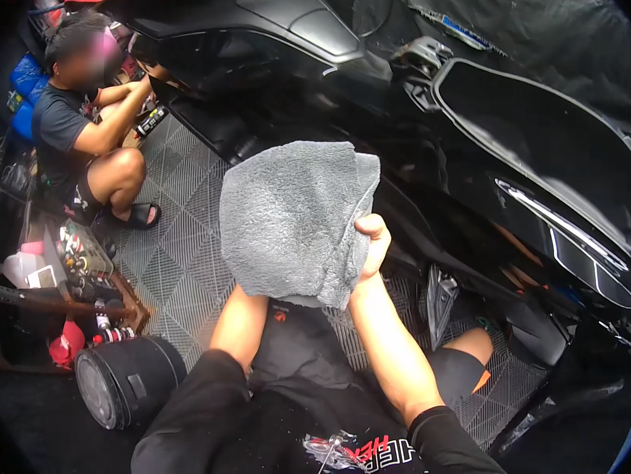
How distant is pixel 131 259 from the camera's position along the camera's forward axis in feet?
2.974

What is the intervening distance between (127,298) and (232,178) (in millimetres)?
941

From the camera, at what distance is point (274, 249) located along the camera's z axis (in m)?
0.289

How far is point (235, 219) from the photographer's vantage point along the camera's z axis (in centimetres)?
28.8

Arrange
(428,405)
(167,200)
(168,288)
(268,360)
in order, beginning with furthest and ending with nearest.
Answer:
(167,200), (168,288), (268,360), (428,405)

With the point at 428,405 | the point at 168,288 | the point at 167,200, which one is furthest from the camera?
the point at 167,200

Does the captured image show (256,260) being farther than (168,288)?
No

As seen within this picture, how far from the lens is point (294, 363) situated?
46.8 cm

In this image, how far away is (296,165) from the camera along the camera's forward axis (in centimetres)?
26.8

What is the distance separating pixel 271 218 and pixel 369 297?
0.167 metres

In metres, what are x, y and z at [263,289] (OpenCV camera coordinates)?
(-0.070, 0.069, 0.313)

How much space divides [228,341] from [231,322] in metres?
0.035

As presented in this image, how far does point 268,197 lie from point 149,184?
3.591ft

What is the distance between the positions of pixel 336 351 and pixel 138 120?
5.365ft

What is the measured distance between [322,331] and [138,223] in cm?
97.1

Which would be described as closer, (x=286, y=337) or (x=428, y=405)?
(x=428, y=405)

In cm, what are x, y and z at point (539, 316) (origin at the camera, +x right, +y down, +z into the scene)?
(47.1, 17.2, 32.3)

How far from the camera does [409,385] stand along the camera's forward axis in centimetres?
29.7

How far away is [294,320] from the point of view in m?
0.509

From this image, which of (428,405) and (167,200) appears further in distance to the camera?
(167,200)

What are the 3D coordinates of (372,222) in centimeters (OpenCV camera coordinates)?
(6.4, -1.6, 26.7)

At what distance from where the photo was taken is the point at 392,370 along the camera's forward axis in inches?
12.21

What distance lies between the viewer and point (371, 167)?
0.286 m
